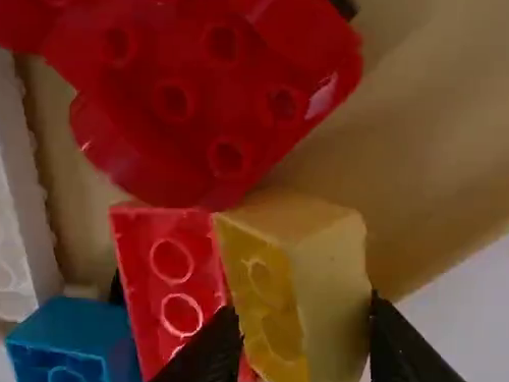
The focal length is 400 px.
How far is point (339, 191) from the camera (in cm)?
10.7
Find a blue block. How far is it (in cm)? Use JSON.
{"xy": [70, 349], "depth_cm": 10.4}
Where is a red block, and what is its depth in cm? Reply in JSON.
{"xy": [171, 286], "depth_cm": 10.0}
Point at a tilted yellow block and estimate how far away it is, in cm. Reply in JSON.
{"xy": [335, 297], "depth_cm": 8.3}
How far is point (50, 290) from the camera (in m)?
0.12
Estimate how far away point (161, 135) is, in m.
0.08
